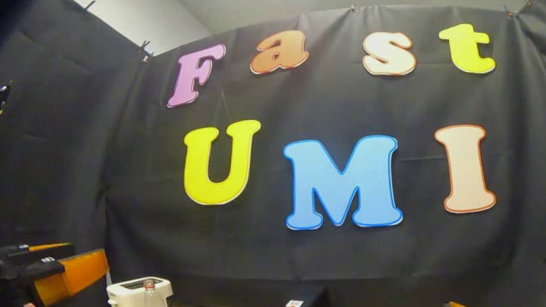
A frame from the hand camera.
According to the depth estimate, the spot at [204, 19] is 273.4 cm from the camera.
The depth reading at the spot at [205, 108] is 106.8 cm.
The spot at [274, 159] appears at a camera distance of 87.2 cm.
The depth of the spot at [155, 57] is 133.2 cm.
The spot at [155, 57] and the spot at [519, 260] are 183.5 cm apart.
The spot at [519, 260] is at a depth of 47.1 cm.
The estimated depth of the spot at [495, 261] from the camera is 51.3 cm.
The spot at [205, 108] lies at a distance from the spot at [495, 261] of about 115.9 cm.
